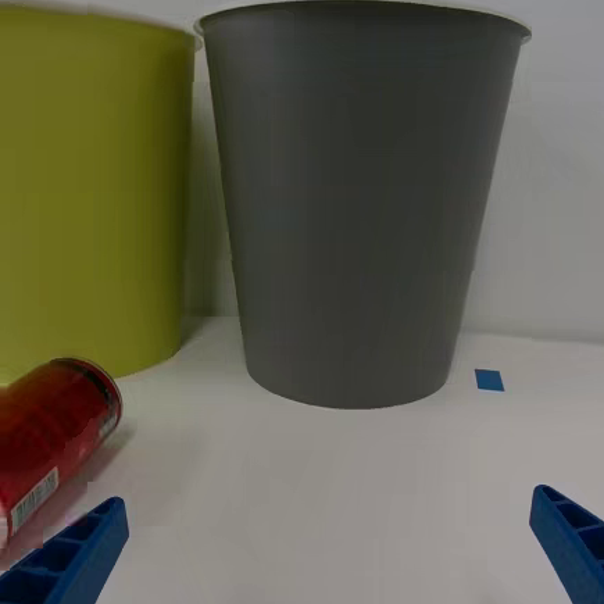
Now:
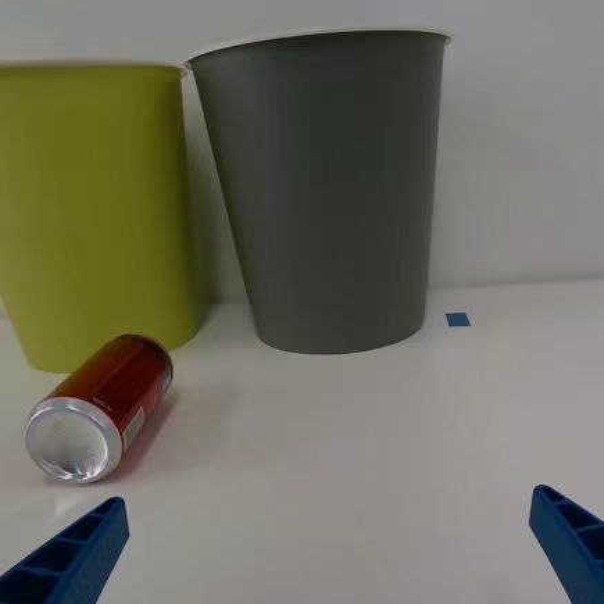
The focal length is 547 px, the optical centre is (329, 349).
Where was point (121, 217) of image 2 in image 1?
[93, 205]
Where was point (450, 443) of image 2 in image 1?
[464, 583]
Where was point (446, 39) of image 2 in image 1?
[526, 33]
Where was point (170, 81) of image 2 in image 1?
[175, 45]
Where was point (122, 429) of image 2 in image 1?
[12, 506]
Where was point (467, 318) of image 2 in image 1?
[500, 378]
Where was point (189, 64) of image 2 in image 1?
[199, 26]
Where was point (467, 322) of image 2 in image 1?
[499, 384]
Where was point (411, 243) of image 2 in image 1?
[447, 284]
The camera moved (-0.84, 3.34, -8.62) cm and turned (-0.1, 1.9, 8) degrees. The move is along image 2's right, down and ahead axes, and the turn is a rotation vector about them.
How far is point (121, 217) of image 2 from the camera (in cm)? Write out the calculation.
In image 1: (93, 205)
Lens distortion: small
Corrected for the turn = (93, 205) rotated by (0.1, -1.9, -8) degrees = (53, 238)
Shift in x = 53 - 121 = -68 px
Pixels from centre = 53 - 329 = -276 px
Depth = (focal length × move right - pixels from centre × move ahead) / shift = (547 × (-0.84) - (-276) × (-8.62)) / (-68) = (-459.48 - 2379.12) / (-68) = -2838.6 / (-68) = 41.7 cm
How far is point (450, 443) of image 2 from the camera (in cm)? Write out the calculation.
In image 1: (464, 583)
Lens distortion: small
Corrected for the turn = (464, 583) rotated by (0.1, -1.9, -8) degrees = (476, 560)
Shift in y = 560 - 443 = 117 px
Pixels from centre = 560 - 349 = 211 px
Depth = (focal length × move down - pixels from centre × move ahead) / shift = (547 × 3.34 - 211 × (-8.62)) / 117 = (1826.98 - (-1818.82)) / 117 = 3645.8 / 117 = 31.2 cm
